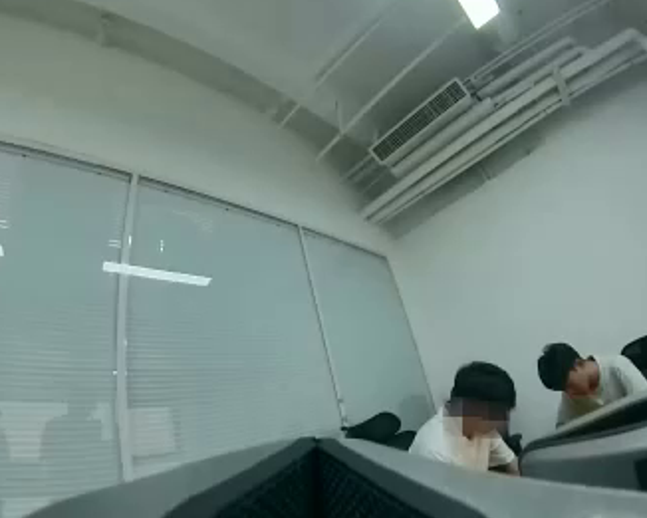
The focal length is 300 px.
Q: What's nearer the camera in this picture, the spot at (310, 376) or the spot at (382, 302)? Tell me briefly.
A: It looks like the spot at (310, 376) is nearer.
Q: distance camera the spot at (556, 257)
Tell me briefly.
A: Depth: 1.90 m.
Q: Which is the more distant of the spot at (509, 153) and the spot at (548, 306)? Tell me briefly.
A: The more distant is the spot at (509, 153).
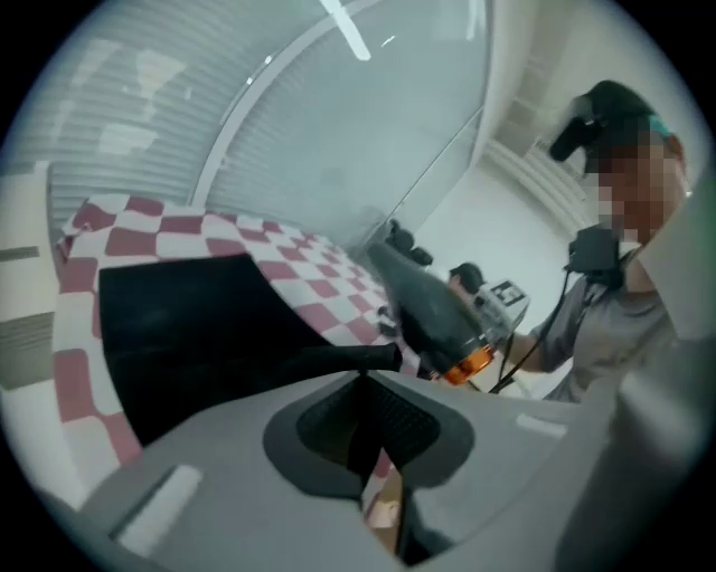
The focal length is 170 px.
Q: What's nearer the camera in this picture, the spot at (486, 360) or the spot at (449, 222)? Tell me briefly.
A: It looks like the spot at (486, 360) is nearer.
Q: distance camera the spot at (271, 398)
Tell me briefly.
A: Depth: 0.07 m.
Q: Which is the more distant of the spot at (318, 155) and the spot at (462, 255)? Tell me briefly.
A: The more distant is the spot at (462, 255).
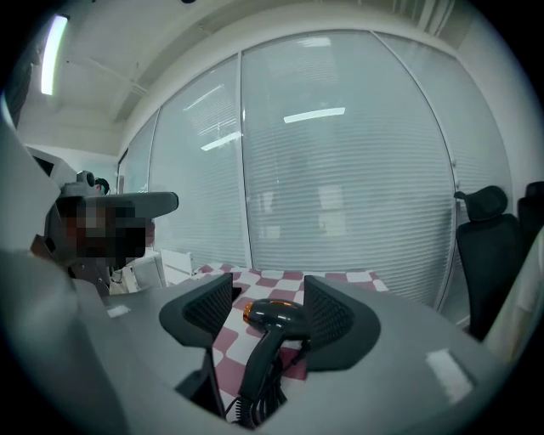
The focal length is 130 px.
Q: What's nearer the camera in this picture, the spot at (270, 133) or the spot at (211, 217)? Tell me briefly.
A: It looks like the spot at (270, 133) is nearer.
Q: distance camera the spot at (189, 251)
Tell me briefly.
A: Depth: 0.74 m.
